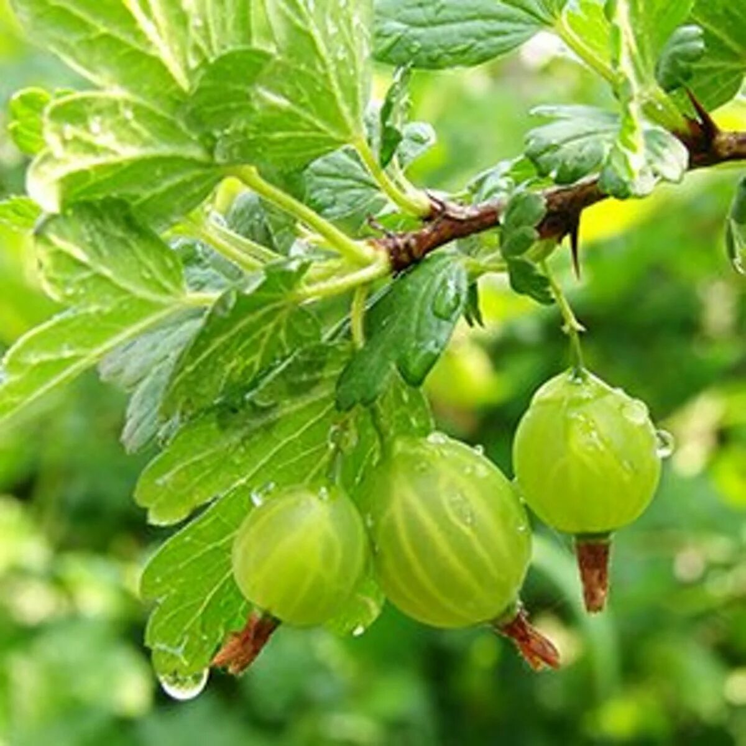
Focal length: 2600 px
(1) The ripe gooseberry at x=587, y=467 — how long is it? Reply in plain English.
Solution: I'd say 2.6 centimetres.
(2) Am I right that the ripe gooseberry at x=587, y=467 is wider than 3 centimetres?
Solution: no
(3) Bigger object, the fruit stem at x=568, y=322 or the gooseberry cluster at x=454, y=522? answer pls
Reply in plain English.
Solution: Larger one: the gooseberry cluster.
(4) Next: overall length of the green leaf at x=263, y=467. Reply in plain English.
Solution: It's about 4.1 centimetres long.
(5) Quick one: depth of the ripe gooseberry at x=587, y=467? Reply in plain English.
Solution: 27.9 centimetres or so.
